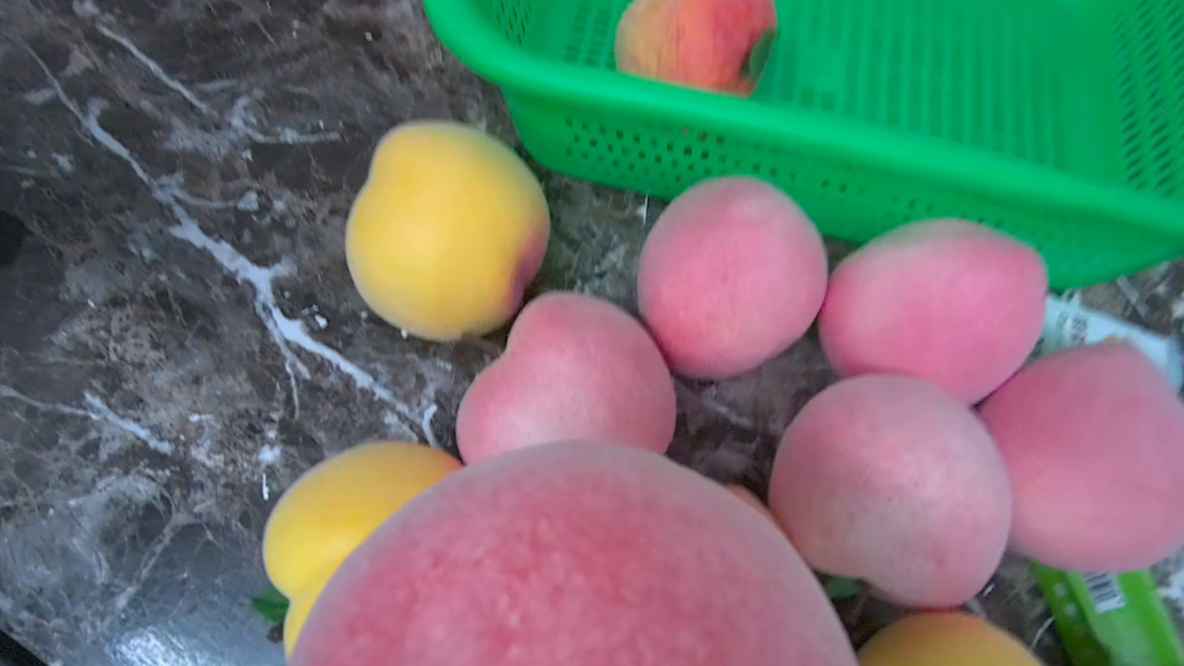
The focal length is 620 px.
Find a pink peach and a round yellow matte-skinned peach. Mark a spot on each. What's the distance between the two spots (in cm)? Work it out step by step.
Pink peach: at (932, 312), depth ≈ 22.7 cm
Round yellow matte-skinned peach: at (446, 231), depth ≈ 22.7 cm
Gap across the image ≈ 18.0 cm
Depth gap = 22.7 − 22.7 = 0.0 cm
Distance = √(gap across the image² + depth gap²) = √(18.0² + 0.0²) = 18.0 cm
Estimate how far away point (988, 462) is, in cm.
20.2
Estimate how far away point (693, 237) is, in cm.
23.7
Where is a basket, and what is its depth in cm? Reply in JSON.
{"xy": [1086, 47], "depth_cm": 35.9}
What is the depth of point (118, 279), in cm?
28.7
